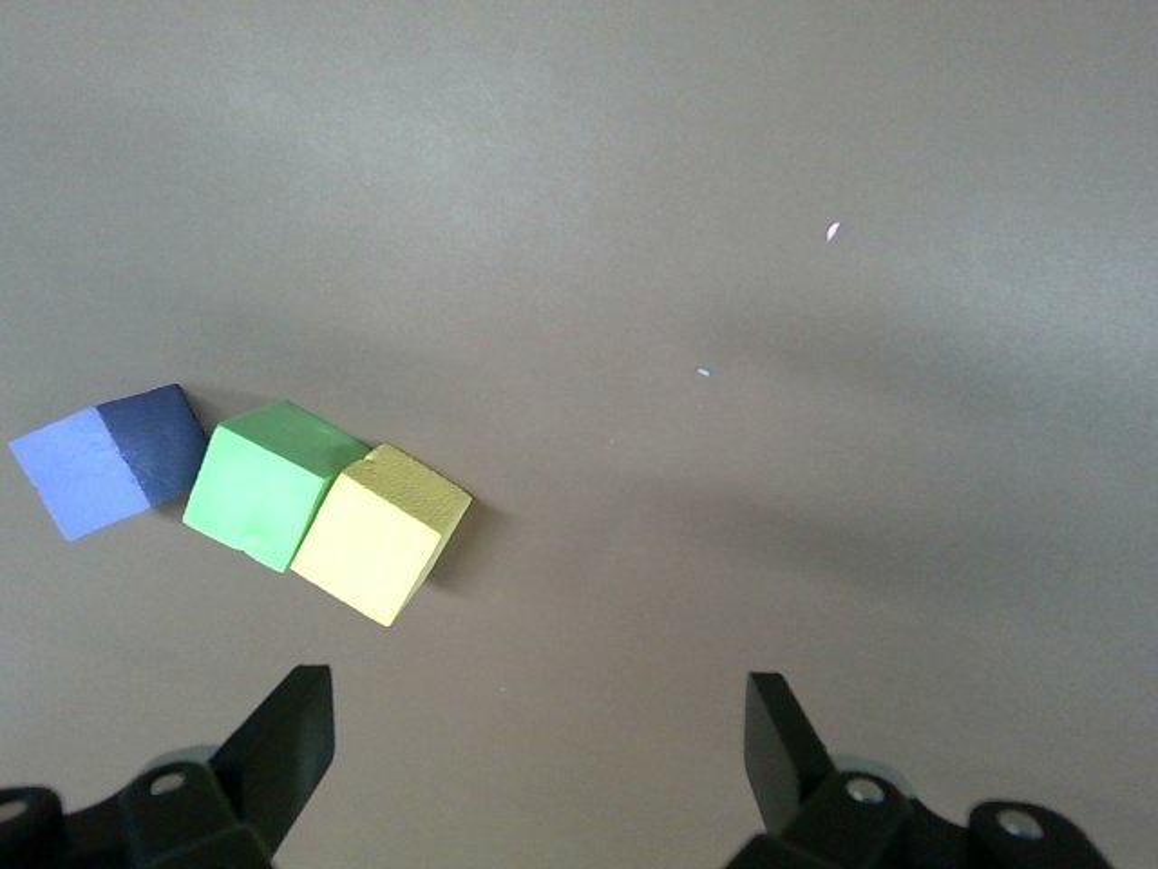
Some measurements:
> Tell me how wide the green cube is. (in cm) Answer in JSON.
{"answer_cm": 6.1}
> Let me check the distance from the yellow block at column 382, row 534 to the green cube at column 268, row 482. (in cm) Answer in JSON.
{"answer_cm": 6.3}
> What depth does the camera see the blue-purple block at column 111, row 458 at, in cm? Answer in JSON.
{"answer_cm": 35.7}
